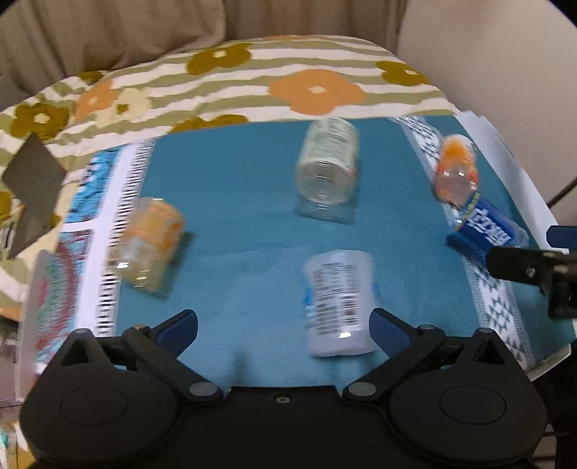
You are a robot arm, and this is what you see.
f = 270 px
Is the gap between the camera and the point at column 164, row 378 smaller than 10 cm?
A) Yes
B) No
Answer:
A
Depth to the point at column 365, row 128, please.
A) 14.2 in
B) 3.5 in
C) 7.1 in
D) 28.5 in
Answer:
A
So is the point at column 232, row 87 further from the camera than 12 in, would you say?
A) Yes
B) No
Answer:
A
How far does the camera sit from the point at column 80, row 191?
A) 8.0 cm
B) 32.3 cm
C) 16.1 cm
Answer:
B
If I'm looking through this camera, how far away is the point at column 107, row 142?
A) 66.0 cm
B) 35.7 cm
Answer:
A
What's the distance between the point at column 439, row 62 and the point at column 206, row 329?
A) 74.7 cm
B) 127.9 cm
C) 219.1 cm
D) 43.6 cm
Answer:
B
